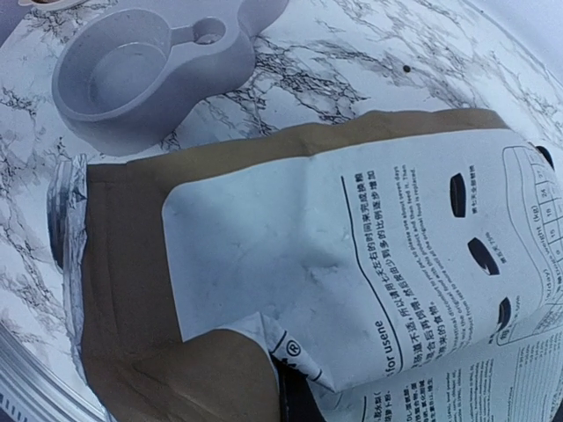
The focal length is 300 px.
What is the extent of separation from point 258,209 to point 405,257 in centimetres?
5.0

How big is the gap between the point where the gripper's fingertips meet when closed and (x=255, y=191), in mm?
58

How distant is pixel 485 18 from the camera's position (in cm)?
32.4

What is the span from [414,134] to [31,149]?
0.372 metres

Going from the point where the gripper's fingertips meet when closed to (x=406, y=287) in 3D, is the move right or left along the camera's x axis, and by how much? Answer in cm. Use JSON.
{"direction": "right", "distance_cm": 4.0}

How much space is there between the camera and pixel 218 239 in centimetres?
9.2

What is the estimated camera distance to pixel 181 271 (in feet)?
0.282

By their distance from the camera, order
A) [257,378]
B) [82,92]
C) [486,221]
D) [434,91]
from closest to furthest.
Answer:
[257,378] < [486,221] < [82,92] < [434,91]

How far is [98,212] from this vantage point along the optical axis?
8.5 centimetres

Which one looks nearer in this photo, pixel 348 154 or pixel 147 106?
pixel 348 154

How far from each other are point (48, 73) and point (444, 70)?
488mm

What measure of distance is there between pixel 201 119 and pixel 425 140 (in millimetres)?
224

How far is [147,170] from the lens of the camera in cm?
9.7

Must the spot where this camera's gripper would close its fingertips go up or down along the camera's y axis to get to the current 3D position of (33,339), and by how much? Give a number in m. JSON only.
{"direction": "down", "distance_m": 0.092}

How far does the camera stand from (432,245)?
9.3 centimetres

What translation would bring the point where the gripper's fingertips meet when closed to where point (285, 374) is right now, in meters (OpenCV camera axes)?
(0.002, -0.007, -0.019)

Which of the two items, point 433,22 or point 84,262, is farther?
point 433,22

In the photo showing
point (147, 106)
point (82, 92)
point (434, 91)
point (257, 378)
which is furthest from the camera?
point (434, 91)

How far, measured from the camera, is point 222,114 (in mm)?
279

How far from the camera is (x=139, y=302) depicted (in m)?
0.078

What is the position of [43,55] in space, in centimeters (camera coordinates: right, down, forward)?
(-30.3, -20.1, 28.3)

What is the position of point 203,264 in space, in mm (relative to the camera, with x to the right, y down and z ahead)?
(-21, 16, 88)

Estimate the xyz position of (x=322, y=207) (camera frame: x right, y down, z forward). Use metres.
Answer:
(0.016, 0.000, 0.097)

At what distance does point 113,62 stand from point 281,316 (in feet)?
1.051

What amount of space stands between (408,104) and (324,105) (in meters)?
0.095

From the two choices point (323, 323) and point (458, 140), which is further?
point (458, 140)

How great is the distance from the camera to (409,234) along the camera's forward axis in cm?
9.4
